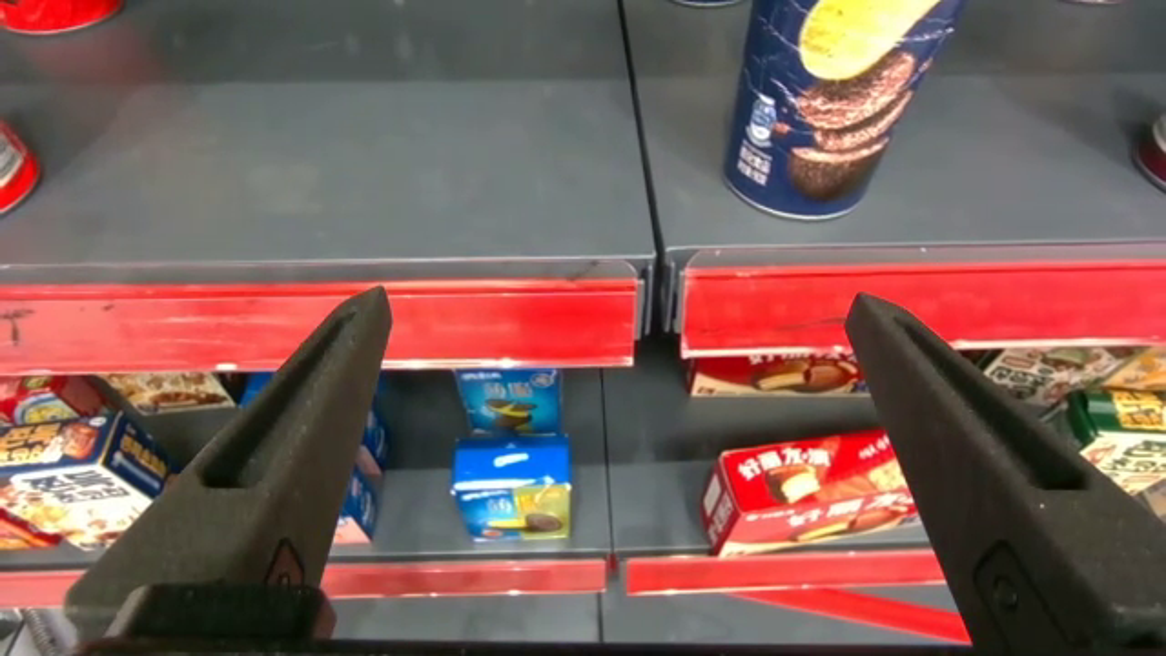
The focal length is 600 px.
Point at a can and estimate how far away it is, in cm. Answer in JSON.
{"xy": [840, 53], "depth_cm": 21.2}
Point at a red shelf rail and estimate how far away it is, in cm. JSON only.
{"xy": [79, 328], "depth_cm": 25.1}
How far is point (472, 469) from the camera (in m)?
0.506
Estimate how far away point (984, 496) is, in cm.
8.3
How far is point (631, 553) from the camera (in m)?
0.597
